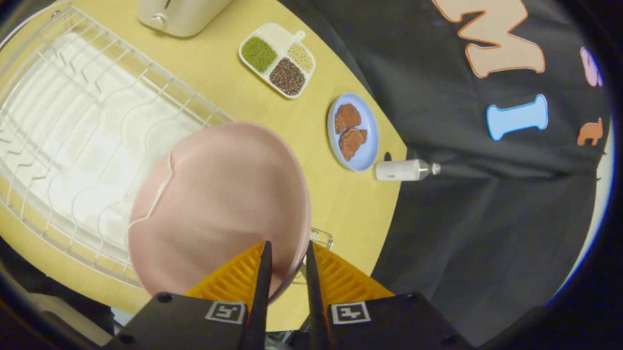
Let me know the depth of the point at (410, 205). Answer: ~116.4 cm.
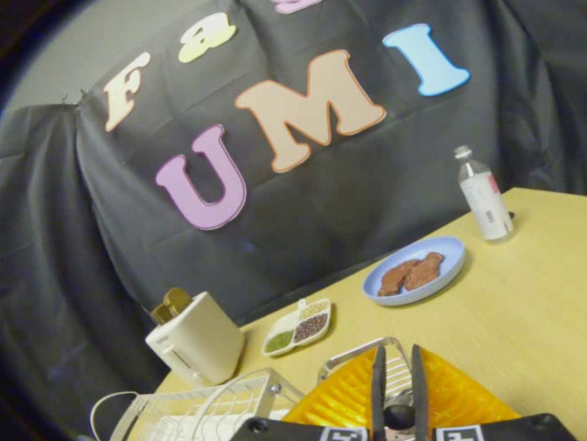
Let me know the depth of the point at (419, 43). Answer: ~68.9 cm.
